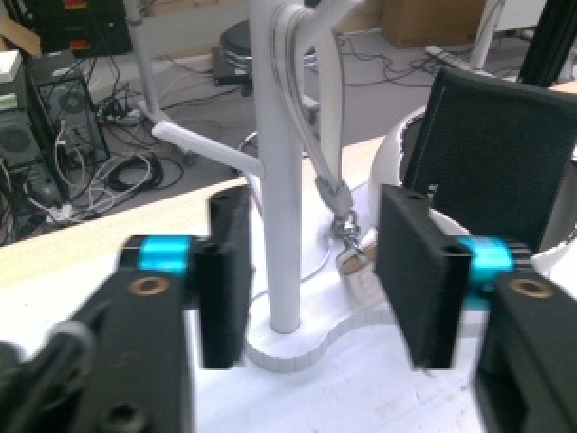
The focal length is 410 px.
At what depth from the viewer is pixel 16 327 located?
283 millimetres

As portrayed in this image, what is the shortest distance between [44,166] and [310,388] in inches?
52.75

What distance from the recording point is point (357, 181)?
0.417m

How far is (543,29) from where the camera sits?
138.5cm

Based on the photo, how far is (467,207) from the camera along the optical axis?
0.863 feet

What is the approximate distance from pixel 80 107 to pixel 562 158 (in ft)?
5.023

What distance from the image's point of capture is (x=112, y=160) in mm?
1566

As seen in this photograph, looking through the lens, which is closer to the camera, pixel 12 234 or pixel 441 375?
pixel 441 375

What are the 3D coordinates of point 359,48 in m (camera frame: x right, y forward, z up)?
(0.474, 2.760, 1.123)

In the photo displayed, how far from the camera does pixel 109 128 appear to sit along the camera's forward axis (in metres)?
1.789

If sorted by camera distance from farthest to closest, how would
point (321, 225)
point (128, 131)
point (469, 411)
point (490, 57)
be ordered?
1. point (490, 57)
2. point (128, 131)
3. point (321, 225)
4. point (469, 411)

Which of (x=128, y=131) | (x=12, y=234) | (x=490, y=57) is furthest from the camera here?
(x=490, y=57)

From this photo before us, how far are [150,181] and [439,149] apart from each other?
1.377 m

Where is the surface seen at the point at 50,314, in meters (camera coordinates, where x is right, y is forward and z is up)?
(-0.172, 0.291, -0.070)

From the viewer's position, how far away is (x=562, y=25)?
1.341 metres

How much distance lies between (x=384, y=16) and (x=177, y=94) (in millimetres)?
1702

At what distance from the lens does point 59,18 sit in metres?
2.292

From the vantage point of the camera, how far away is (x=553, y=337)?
6.1 centimetres

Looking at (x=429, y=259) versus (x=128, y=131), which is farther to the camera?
(x=128, y=131)

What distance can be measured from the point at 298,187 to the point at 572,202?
0.623 feet

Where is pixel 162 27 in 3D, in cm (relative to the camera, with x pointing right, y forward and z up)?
(-55.0, 177.6, 82.3)

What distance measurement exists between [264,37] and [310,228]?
20.7cm

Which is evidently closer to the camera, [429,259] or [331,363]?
[429,259]
